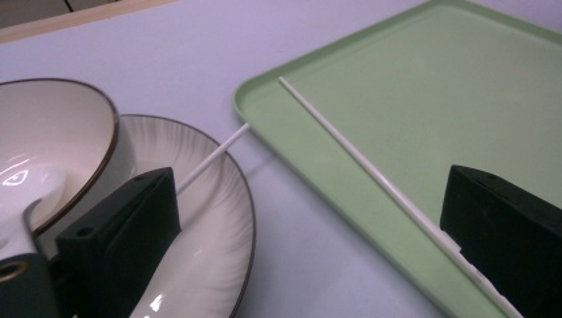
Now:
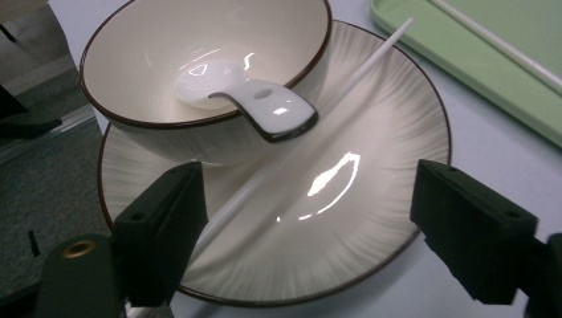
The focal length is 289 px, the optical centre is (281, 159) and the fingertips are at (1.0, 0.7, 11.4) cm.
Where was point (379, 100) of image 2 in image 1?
[215, 205]
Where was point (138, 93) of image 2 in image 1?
out of view
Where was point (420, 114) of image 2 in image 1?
[240, 227]
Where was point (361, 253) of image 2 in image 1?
out of view
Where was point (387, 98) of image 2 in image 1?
[221, 204]
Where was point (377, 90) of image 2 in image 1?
[215, 194]
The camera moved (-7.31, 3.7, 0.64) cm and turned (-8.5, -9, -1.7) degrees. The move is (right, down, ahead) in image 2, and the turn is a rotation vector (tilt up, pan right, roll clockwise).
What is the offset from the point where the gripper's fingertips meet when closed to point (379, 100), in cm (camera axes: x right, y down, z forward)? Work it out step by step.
Match in image 1: (215, 205)
Lens distortion: small
Corrected for the turn = (215, 205) rotated by (8.5, 9, 1.7) degrees = (261, 160)
Parallax in x = 261 - 379 = -118 px
Pixels from centre = 261 - 281 = -20 px
Depth = (focal length × move right - pixels from centre × move ahead) / parallax = (289 × (-7.31) - (-20) × 0.64) / (-118) = (-2112.59 - (-12.8)) / (-118) = -2099.79 / (-118) = 17.8 cm
Right of the camera = (x - centre x) × depth / focal length = (379 - 281) × 17.8 / 289 = 6.0 cm
Down from the camera = (y - centre y) × depth / focal length = (100 - 159) × 17.8 / 289 = -3.6 cm
Offset = (right, down, depth) - fingertips = (6.0, -3.6, 17.8) - (1.0, 0.7, 11.4) = (5.0, -4.3, 6.4) cm
Between the fingers? no
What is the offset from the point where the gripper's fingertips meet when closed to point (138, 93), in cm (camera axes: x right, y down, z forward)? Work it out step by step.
Match in image 1: out of view, so can't triangulate
Depth ≈ 15.7 cm
Right of the camera = (x - centre x) × depth / focal length = (138 - 281) × 15.7 / 289 = -7.8 cm
Down from the camera = (y - centre y) × depth / focal length = (93 - 159) × 15.7 / 289 = -3.6 cm
Offset = (right, down, depth) - fingertips = (-7.8, -3.6, 15.7) - (1.0, 0.7, 11.4) = (-8.8, -4.3, 4.3) cm
Between the fingers? no
